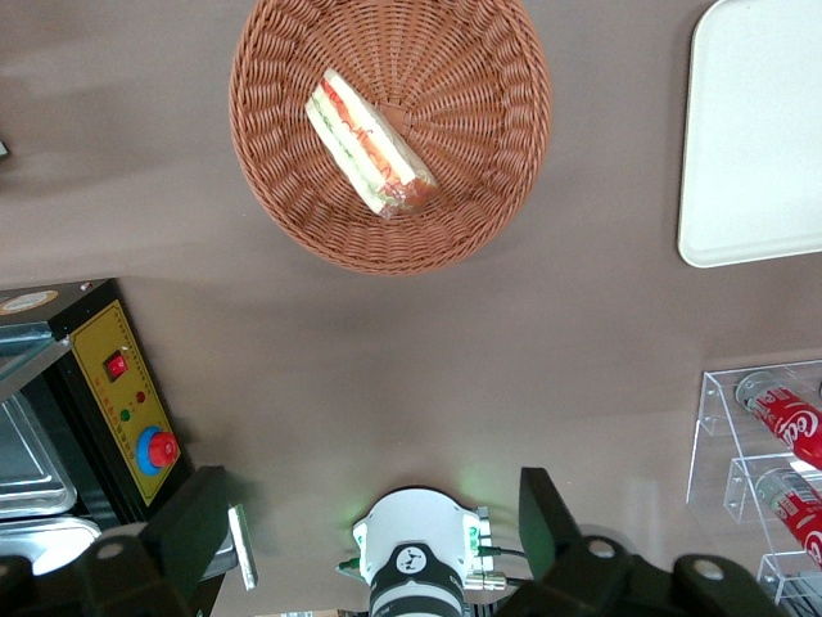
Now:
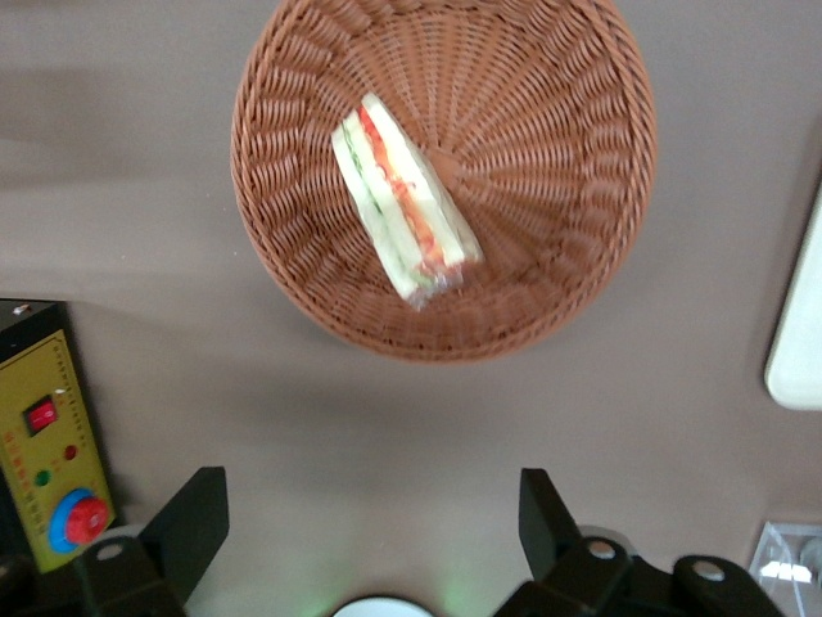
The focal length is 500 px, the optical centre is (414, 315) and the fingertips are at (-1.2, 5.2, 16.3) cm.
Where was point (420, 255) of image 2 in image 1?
[383, 180]
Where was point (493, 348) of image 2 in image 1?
[456, 253]
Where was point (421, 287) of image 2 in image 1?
[388, 203]
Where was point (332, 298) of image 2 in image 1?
[326, 235]
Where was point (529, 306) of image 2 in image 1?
[479, 216]
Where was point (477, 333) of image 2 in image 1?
[442, 244]
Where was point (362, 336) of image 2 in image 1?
[354, 260]
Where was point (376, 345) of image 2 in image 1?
[366, 265]
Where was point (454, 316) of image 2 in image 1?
[423, 235]
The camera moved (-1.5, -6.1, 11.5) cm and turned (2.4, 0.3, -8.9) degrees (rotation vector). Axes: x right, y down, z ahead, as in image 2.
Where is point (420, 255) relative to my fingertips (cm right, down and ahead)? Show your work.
In image 1: (383, 180)
Lens distortion: small
Without the rotation = (383, 180) rotated by (-2.4, -0.3, 8.9) degrees = (400, 199)
Disparity in y = 199 - 255 = -56 px
Pixels from centre = 199 - 315 = -116 px
Depth = (focal length * move down - pixels from centre * move ahead) / disparity = (500 * (-6.1) - (-116) * 11.5) / (-56) = (-3050 - (-1334)) / (-56) = -1716 / (-56) = 30.6 cm
Right of the camera = (x - centre x) * depth / focal length = (420 - 414) * 30.6 / 500 = 0.4 cm
Down from the camera = (y - centre y) * depth / focal length = (255 - 315) * 30.6 / 500 = -3.7 cm
From the fingertips = (right, down, depth) - fingertips = (0.4, -3.7, 30.6) - (-1.2, 5.2, 16.3) = (1.6, -8.9, 14.3) cm
Between the fingers? no
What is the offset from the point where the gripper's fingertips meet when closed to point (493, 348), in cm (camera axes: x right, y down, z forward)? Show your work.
In image 1: (456, 253)
Lens distortion: small
Without the rotation = (456, 253) rotated by (-2.4, -0.3, 8.9) degrees = (461, 281)
Disparity in y = 281 - 348 = -67 px
Pixels from centre = 281 - 315 = -34 px
Depth = (focal length * move down - pixels from centre * move ahead) / disparity = (500 * (-6.1) - (-34) * 11.5) / (-67) = (-3050 - (-391)) / (-67) = -2659 / (-67) = 39.7 cm
Right of the camera = (x - centre x) * depth / focal length = (493 - 414) * 39.7 / 500 = 6.3 cm
Down from the camera = (y - centre y) * depth / focal length = (348 - 315) * 39.7 / 500 = 2.6 cm
From the fingertips = (right, down, depth) - fingertips = (6.3, 2.6, 39.7) - (-1.2, 5.2, 16.3) = (7.5, -2.6, 23.4) cm
Between the fingers? no
